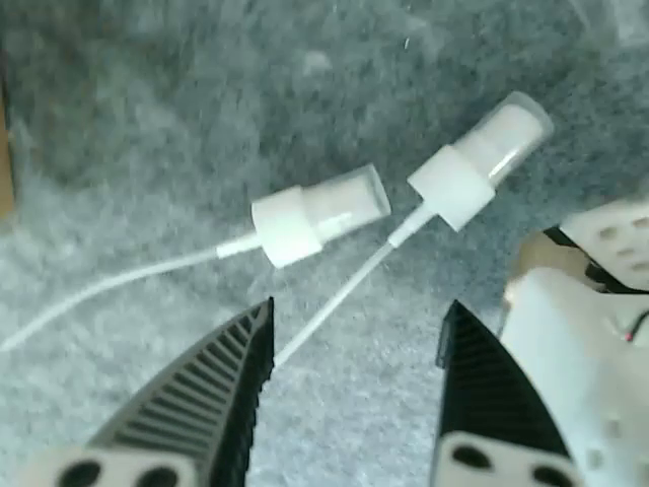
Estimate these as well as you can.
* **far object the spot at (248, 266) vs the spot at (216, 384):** The spot at (248, 266).
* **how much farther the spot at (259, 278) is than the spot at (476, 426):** 4 inches.
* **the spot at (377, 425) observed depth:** 8 inches.
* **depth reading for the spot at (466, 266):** 7 inches.
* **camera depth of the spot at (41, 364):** 8 inches.
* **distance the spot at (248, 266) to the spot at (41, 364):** 4 inches.
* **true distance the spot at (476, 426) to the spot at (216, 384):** 2 inches.
